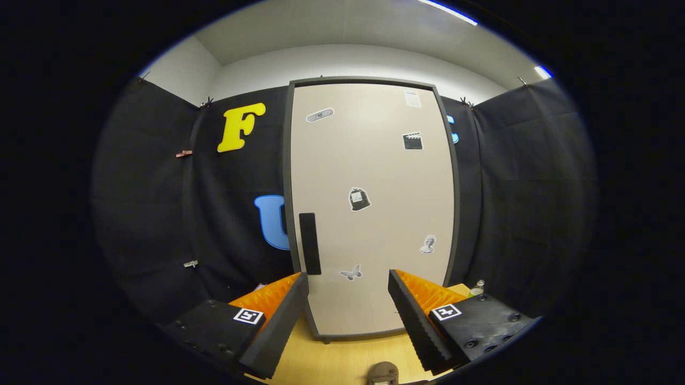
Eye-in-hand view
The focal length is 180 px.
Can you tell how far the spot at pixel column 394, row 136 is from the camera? That's 13.3 inches.
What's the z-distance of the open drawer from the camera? This photo doesn't show any open drawer.
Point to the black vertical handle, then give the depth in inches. column 309, row 243, 13.3 inches
